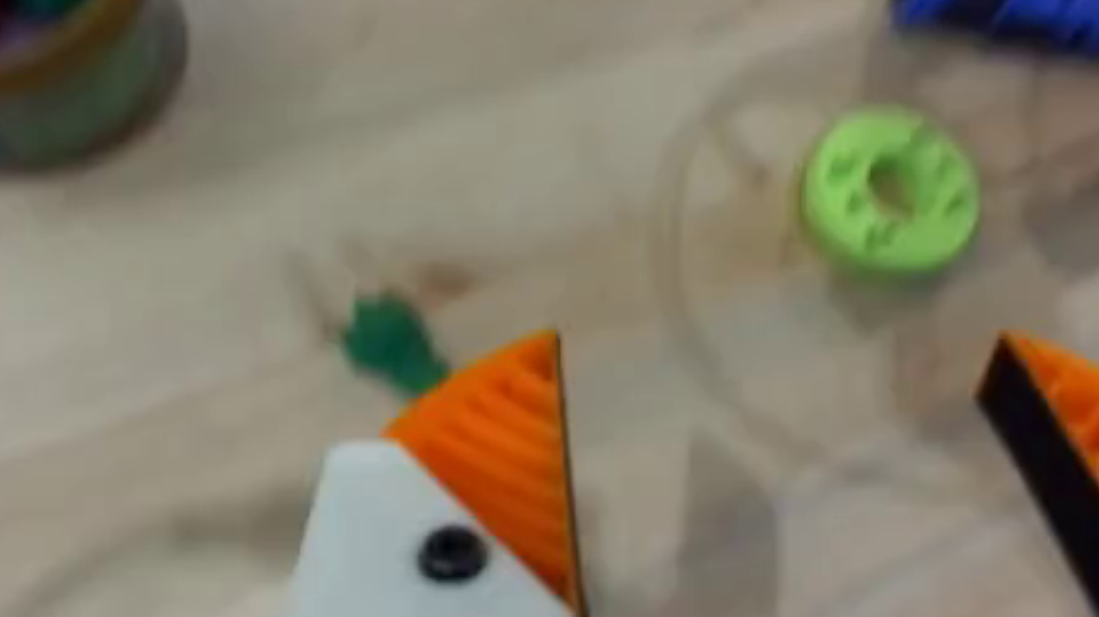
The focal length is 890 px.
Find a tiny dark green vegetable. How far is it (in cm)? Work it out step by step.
Pixel: (392, 347)
Edges: (357, 365), (423, 326)
Apparent size = √((423 - 357)² + (365 - 326)²) = 77 px
Real size ≈ 3.3 cm
Depth = focal length · real size / apparent size = 890 · 3.3 / 77 = 38.1 cm
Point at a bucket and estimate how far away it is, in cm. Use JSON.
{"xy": [11, 55], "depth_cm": 30.6}
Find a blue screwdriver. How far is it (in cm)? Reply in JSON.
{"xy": [1068, 6], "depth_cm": 48.2}
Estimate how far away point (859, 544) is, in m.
0.425
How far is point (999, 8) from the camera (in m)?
0.484
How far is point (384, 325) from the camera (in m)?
0.391
